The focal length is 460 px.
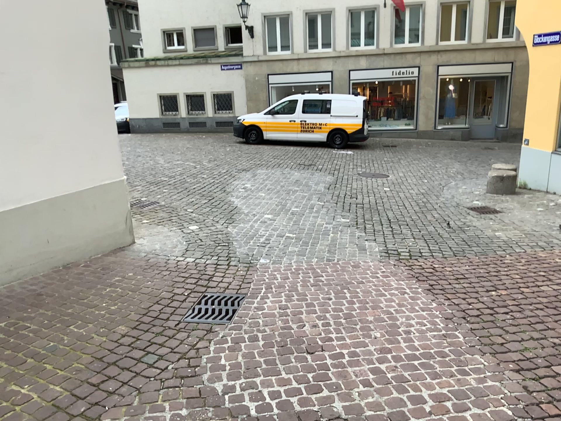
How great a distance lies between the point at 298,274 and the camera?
455 centimetres

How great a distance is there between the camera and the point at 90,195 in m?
4.70

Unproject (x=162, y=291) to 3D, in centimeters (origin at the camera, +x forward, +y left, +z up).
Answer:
(411, 100, -71)

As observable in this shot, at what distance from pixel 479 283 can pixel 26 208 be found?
4183 mm

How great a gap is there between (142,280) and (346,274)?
1.95 m

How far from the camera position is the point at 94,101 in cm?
474

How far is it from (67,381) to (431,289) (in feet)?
9.87

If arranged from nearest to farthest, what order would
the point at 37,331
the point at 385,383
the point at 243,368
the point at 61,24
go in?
the point at 385,383 → the point at 243,368 → the point at 37,331 → the point at 61,24

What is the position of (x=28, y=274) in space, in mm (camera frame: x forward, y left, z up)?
(4223, 2246, -575)

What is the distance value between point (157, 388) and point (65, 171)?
2634 mm

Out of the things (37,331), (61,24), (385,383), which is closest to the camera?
(385,383)

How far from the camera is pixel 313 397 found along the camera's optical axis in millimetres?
2549

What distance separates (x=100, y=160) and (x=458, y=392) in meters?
3.91

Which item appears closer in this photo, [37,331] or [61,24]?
[37,331]

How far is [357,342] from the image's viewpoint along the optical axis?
10.4 feet

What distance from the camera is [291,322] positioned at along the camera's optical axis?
11.5ft

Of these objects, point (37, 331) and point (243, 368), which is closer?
point (243, 368)

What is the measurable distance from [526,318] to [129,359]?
115 inches

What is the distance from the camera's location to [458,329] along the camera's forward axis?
11.1ft

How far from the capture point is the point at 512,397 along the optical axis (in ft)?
8.32

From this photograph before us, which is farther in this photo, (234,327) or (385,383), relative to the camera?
(234,327)

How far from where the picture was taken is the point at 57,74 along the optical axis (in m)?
4.33

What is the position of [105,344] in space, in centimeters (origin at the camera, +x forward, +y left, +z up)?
(317, 116, -91)
